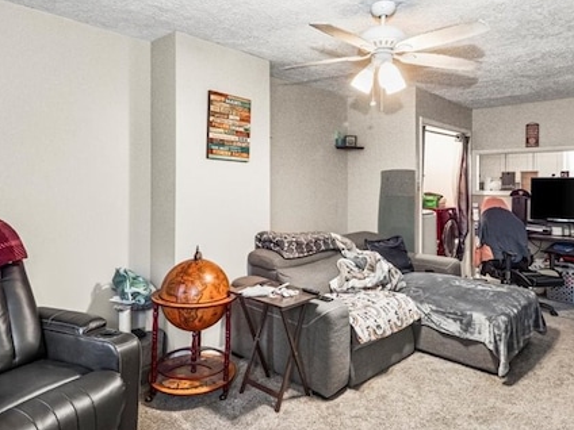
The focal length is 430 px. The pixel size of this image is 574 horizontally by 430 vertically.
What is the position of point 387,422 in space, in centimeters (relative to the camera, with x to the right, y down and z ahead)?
(58, 118, 250)

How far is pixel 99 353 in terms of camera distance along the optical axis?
2.19 meters

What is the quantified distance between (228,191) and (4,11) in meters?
1.85

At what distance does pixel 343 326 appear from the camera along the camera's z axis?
9.12 feet

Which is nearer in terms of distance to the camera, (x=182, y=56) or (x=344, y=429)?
(x=344, y=429)

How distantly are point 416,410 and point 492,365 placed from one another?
0.82 meters

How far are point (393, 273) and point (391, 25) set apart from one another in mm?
1988

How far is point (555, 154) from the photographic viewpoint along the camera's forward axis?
5887mm

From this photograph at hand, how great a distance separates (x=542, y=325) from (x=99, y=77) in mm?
3945

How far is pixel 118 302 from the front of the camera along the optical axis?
302cm

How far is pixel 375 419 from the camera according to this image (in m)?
2.53

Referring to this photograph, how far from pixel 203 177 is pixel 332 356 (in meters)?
1.57

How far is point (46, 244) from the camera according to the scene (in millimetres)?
2836

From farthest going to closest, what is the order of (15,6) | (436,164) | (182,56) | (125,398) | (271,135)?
(436,164)
(271,135)
(182,56)
(15,6)
(125,398)

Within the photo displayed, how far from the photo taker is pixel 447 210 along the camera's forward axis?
5.57m

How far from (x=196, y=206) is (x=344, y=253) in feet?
4.56

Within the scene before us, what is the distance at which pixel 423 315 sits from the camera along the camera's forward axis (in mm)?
3403

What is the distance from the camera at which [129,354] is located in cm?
221

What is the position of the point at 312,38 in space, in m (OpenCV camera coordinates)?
(0.19, -1.32, 3.10)

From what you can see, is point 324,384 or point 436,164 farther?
point 436,164

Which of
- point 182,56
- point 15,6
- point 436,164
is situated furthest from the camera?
point 436,164

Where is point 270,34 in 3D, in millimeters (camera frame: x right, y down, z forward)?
(-121, -1317, 3021)
